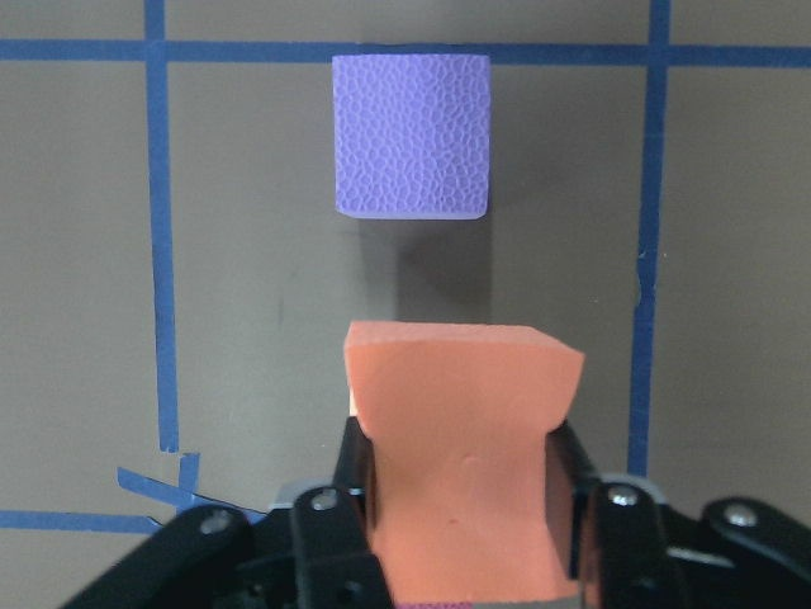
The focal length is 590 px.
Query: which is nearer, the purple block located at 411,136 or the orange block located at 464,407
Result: The orange block.
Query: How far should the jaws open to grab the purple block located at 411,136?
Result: 5.8cm.
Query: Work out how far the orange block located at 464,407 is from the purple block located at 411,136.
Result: 11.9cm.
